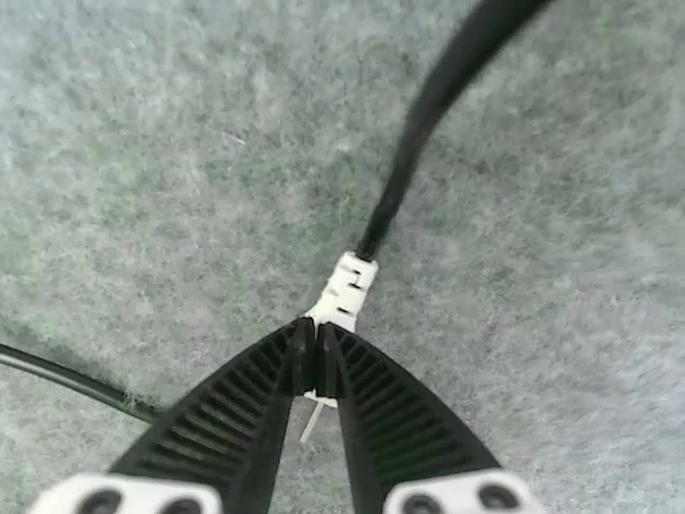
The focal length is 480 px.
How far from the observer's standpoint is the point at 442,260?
0.416ft

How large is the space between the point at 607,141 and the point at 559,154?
12 mm

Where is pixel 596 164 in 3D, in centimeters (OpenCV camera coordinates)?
(6.0, -2.3, 11.9)

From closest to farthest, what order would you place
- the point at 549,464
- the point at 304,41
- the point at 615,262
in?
the point at 304,41 < the point at 615,262 < the point at 549,464

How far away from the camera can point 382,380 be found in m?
0.103

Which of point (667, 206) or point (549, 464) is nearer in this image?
point (667, 206)

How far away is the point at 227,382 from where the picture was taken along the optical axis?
3.92 inches

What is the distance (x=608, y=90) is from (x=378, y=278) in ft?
0.232

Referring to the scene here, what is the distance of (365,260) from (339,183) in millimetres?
21

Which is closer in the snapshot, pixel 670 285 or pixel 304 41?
pixel 304 41

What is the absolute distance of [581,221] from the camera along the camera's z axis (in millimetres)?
124

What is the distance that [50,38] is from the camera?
0.105m

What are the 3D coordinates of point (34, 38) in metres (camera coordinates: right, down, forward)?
(-0.070, -0.048, 0.105)

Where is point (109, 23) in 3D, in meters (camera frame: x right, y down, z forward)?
(-0.053, -0.051, 0.105)

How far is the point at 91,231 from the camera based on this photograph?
0.398ft

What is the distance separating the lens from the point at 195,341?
13.3 centimetres

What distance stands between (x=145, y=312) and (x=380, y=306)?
0.063 meters

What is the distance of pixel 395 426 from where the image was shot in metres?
0.091

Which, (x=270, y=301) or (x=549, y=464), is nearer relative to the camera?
(x=270, y=301)

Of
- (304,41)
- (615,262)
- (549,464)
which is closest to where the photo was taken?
(304,41)

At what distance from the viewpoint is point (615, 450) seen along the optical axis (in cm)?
15.1

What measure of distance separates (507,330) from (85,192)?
116 mm

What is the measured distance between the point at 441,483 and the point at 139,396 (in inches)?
3.85
